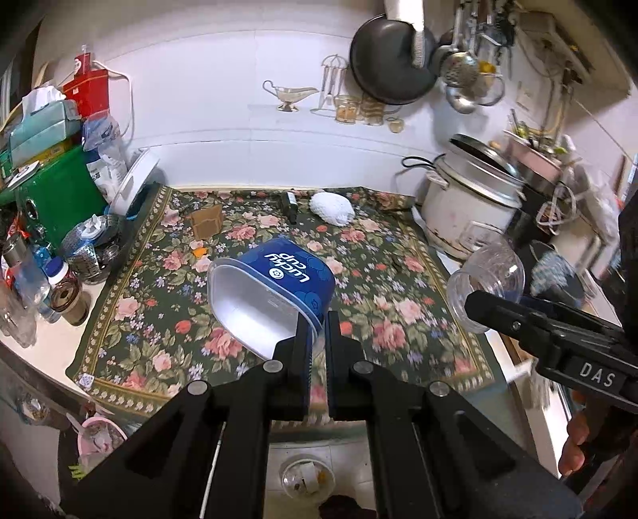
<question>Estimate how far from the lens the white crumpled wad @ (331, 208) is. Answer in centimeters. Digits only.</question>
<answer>57.0</answer>
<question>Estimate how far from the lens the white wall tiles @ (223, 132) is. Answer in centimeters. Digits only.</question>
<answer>51.1</answer>
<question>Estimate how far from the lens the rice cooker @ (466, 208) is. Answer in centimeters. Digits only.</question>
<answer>47.1</answer>
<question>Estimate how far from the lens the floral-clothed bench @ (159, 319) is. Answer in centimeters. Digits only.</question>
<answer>33.0</answer>
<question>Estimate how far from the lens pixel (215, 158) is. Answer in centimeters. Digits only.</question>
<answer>55.2</answer>
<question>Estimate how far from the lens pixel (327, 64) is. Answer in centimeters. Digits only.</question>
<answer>43.0</answer>
